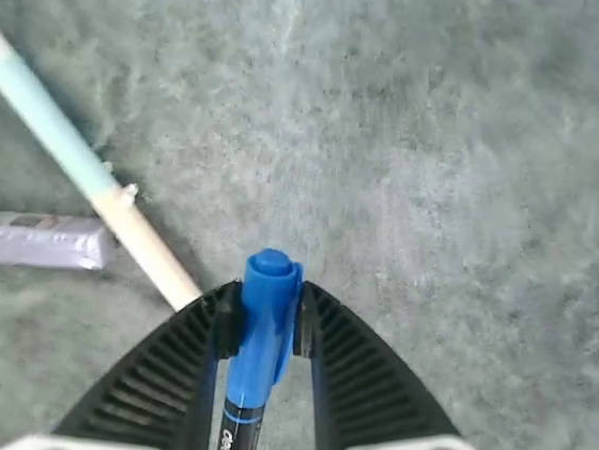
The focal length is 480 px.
the depth at point column 272, row 443?
0.236m
Point column 307, row 72 from point column 44, row 189, distance?
0.115m
Report the depth value at point column 44, row 189.
0.196m
distance from point column 272, row 443 to point column 447, row 8?
0.204m
